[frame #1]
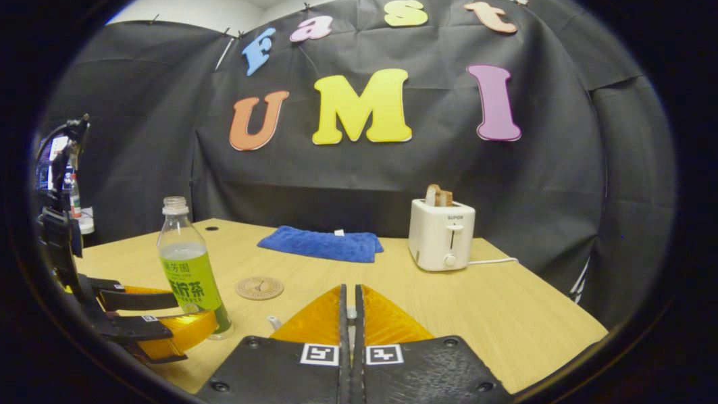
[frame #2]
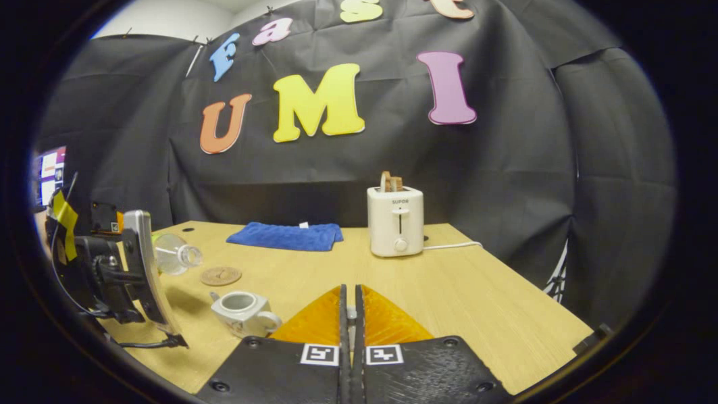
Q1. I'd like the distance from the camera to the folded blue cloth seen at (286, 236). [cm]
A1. The folded blue cloth seen at (286, 236) sits about 61.7 centimetres away.

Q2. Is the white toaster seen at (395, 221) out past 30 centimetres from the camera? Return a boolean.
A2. true

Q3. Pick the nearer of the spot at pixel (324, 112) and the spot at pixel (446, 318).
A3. The spot at pixel (446, 318) is closer to the camera.

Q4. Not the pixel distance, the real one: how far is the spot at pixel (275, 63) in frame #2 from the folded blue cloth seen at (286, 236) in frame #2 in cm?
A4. About 83.7 centimetres.

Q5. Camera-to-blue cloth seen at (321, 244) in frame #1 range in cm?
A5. Close to 59.4 centimetres.

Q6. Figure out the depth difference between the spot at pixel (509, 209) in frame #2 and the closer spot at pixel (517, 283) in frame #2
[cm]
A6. Something like 30.1 centimetres.

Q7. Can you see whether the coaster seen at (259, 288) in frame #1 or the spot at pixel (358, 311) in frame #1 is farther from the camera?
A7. The coaster seen at (259, 288) in frame #1 is the more distant one.

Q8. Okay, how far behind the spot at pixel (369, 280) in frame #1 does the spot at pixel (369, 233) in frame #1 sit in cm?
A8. Looks like 30.4 centimetres.

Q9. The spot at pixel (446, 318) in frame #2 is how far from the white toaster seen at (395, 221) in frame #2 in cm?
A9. I'd say 26.6 centimetres.

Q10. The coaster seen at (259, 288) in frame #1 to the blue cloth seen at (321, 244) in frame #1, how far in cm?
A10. Somewhere around 27.0 centimetres.

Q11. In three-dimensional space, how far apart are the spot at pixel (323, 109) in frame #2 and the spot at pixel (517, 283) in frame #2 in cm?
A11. ~79.2 centimetres

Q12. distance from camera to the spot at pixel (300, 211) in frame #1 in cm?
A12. 77.9 centimetres from the camera.

